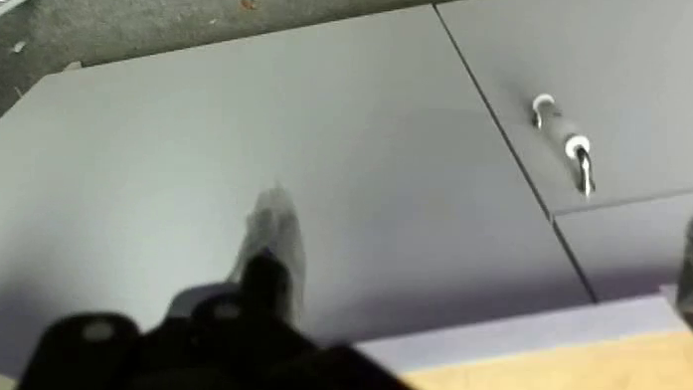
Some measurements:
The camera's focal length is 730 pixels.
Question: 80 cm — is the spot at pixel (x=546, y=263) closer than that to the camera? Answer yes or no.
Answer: yes

